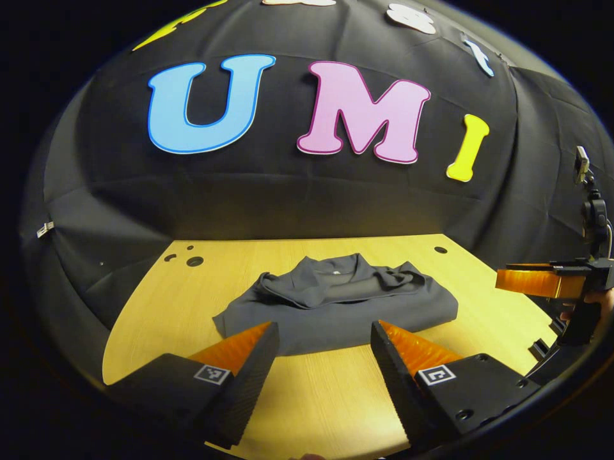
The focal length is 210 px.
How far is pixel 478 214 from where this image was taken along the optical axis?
659mm

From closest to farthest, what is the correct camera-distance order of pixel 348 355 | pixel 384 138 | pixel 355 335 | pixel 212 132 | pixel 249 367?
pixel 249 367
pixel 348 355
pixel 355 335
pixel 212 132
pixel 384 138

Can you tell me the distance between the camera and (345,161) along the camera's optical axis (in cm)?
51.6

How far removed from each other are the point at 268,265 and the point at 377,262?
12.40 inches

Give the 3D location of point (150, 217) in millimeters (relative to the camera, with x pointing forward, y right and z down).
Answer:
(535, -523, -50)

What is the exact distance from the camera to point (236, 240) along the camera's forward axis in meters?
0.658

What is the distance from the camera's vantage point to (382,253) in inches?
24.17

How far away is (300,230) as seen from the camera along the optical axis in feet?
2.161

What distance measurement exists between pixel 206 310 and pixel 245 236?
319mm

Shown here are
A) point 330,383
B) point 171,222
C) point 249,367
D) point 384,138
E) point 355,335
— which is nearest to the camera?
point 249,367

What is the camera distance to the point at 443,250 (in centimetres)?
63.4

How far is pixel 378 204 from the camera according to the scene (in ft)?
2.003

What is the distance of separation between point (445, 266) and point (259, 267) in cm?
58.4

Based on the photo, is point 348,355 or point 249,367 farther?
point 348,355

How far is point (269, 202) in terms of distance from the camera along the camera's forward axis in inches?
22.73

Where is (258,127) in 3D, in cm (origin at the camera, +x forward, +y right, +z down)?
(43.4, -12.3, -28.4)

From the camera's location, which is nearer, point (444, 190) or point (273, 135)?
point (273, 135)

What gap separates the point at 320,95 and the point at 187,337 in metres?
0.667

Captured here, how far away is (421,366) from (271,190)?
0.548 m

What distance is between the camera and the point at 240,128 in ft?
1.388

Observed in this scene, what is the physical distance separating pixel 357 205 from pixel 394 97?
15.40 inches

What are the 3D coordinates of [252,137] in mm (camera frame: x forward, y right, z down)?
(447, -138, -258)

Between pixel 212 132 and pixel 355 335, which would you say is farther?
pixel 212 132
